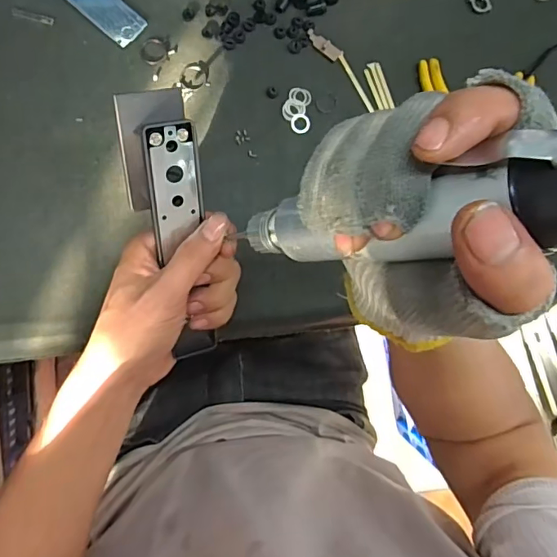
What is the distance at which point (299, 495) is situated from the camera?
1.387ft

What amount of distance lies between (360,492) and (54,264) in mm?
327

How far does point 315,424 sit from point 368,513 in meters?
0.167

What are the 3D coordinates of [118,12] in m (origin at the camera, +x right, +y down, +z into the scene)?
(-0.156, -0.259, 0.421)

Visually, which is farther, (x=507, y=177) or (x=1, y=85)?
(x=1, y=85)

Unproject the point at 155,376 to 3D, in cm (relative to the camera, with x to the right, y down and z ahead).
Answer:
(-8.7, 6.4, 34.9)

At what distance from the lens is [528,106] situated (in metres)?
0.159

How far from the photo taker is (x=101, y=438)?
352 millimetres

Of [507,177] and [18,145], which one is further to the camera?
[18,145]

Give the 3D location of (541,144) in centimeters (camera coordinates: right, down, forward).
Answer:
(7.9, -4.2, 14.8)

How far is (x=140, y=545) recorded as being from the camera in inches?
17.12

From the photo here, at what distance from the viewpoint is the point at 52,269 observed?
1.393ft

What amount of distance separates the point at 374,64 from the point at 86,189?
30.7 centimetres

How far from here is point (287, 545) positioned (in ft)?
1.161

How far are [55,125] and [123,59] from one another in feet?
0.295

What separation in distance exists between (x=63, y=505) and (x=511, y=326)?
330 millimetres

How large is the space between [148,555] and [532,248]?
0.389m

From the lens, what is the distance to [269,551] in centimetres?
34.1

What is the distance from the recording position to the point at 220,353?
1.830ft

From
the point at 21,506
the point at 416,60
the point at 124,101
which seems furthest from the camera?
the point at 416,60

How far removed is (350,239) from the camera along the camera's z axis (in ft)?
0.650

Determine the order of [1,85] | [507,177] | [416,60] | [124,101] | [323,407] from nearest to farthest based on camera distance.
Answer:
1. [507,177]
2. [124,101]
3. [1,85]
4. [416,60]
5. [323,407]

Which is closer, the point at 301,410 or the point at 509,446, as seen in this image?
the point at 509,446
